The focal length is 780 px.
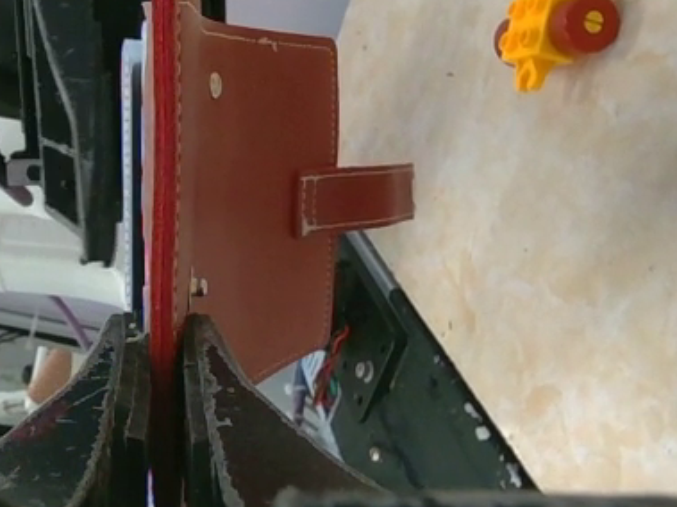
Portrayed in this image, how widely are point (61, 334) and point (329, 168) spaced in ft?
2.493

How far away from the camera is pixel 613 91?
0.367 metres

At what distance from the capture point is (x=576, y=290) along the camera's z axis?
0.364 m

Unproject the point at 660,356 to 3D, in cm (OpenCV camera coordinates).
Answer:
(11.6, 3.7, 31.5)

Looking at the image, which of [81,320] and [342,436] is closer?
[342,436]

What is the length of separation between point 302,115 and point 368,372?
1.170 ft

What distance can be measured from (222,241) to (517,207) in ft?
0.965

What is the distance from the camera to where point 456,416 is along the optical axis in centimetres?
42.8

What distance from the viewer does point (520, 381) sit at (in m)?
0.387

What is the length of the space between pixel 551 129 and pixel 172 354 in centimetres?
32.2

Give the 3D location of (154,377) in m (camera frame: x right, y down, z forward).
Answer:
(-0.025, 0.017, 0.104)

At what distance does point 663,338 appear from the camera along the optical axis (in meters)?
0.314

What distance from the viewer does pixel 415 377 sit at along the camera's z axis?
0.475 meters

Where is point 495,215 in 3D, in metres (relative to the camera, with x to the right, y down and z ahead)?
(0.081, -0.021, 0.436)

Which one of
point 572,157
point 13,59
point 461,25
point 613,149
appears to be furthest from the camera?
point 461,25

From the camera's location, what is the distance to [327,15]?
0.797 metres

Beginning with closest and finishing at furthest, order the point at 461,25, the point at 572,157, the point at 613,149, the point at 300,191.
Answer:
the point at 300,191 → the point at 613,149 → the point at 572,157 → the point at 461,25

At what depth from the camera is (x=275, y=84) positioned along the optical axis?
162 millimetres

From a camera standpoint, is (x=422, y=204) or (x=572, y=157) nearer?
(x=572, y=157)

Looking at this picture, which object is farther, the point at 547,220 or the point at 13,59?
the point at 547,220

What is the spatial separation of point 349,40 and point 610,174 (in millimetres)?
414

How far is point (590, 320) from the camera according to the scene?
35.3cm

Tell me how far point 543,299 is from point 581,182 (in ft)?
0.183
